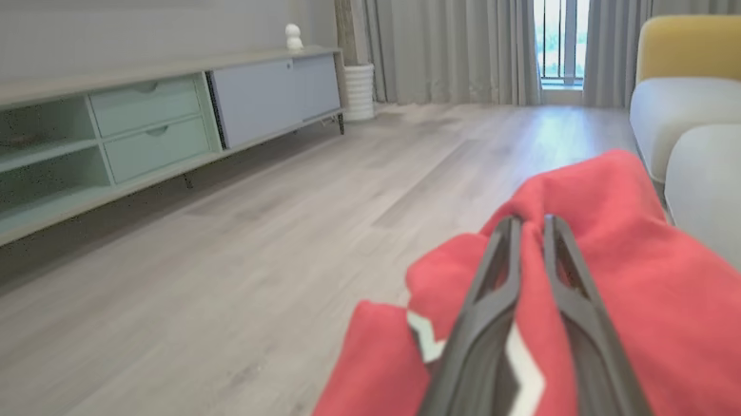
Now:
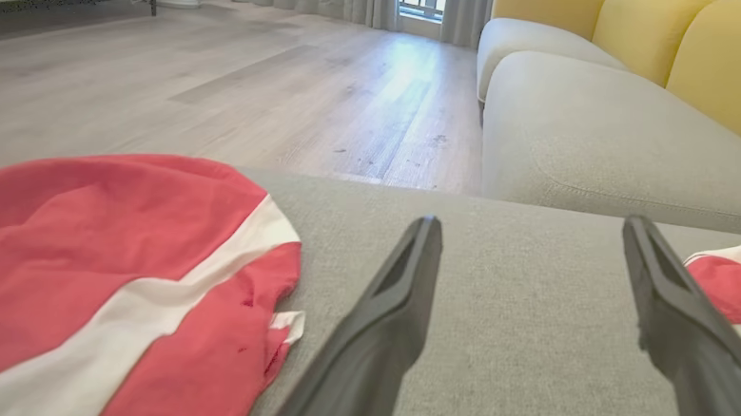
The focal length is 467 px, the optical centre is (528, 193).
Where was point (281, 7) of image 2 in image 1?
[438, 102]
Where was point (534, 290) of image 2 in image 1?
out of view
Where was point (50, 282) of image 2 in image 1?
out of view
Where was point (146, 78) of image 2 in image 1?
[350, 204]
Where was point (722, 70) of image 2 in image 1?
out of view
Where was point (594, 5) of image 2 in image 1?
out of view
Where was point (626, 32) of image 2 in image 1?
out of view
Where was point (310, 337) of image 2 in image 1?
out of view
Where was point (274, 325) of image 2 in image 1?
out of view
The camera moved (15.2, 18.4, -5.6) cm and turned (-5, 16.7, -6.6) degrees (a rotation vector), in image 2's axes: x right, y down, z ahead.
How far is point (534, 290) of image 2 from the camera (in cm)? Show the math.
Same point in image 1: out of view, so can't triangulate
Estimated depth ≈ 30.0 cm
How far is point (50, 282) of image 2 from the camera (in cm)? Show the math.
Same point in image 1: out of view, so can't triangulate
Estimated depth ≈ 19.5 cm
